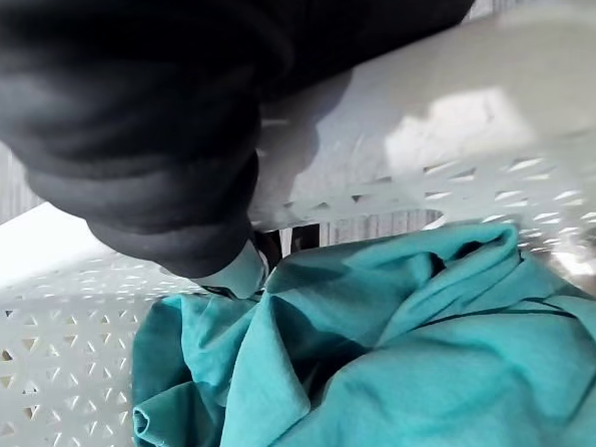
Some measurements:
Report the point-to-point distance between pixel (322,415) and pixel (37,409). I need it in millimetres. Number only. 163
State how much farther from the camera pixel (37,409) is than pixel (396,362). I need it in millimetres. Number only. 55
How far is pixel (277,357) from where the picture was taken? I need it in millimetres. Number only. 104
